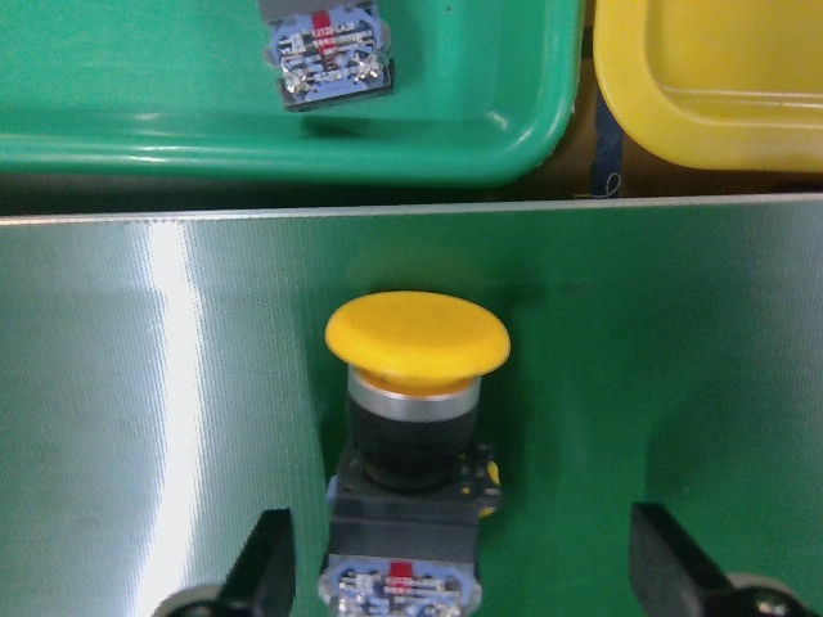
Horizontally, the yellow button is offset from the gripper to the left.
